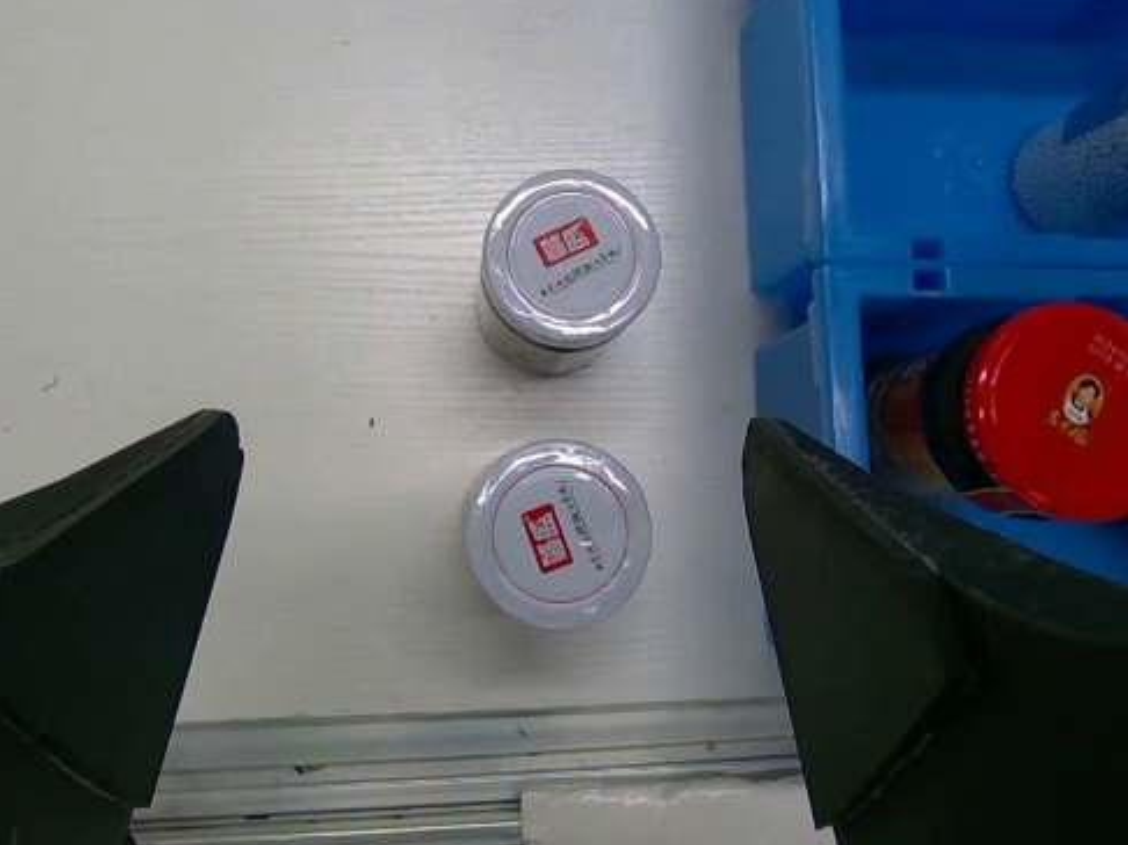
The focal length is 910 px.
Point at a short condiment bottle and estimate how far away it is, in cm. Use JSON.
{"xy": [569, 265], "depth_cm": 30.9}
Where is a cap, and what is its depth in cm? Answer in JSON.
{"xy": [1075, 423], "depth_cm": 26.7}
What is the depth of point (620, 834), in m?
0.369
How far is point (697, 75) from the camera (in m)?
0.425
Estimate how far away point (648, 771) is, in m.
0.376
